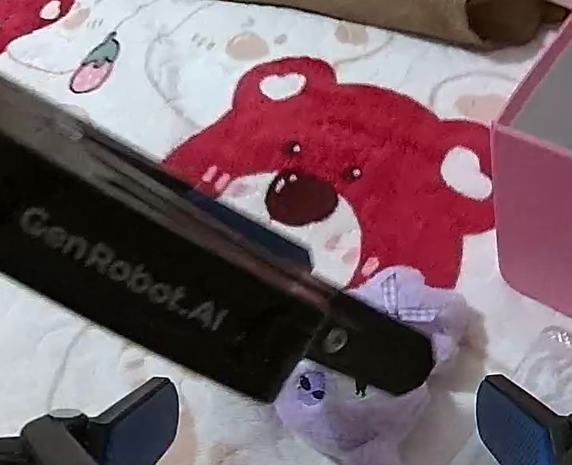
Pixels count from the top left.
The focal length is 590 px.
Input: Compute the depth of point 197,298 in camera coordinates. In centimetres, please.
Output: 10.3 centimetres.
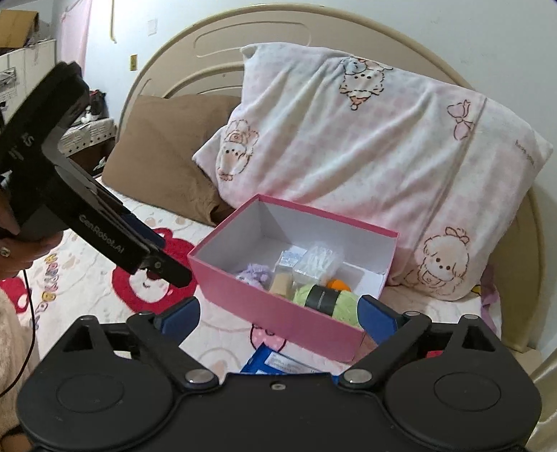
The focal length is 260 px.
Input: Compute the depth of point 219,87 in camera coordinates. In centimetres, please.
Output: 71.6 centimetres.
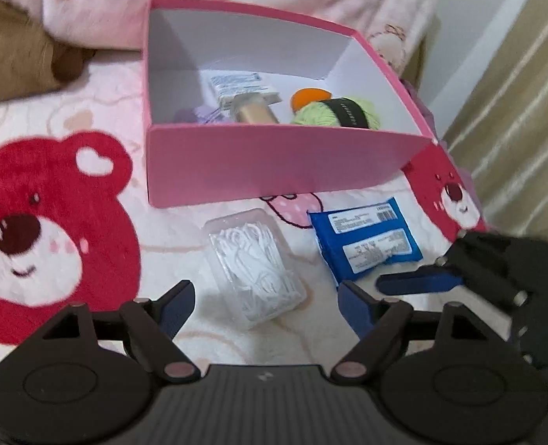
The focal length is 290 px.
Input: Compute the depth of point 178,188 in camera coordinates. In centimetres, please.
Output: 22.7 centimetres.
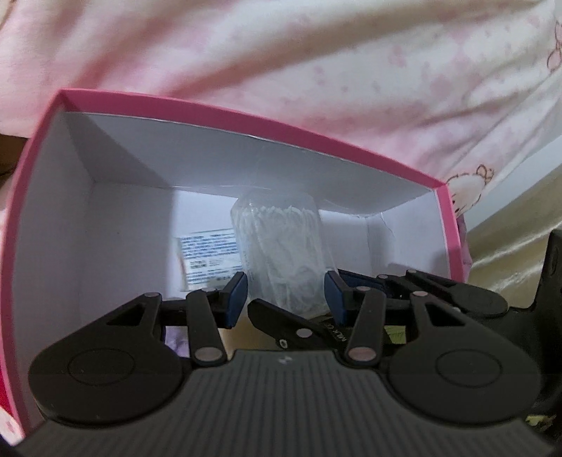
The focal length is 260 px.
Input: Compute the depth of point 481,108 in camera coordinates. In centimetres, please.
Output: 16.8 centimetres.
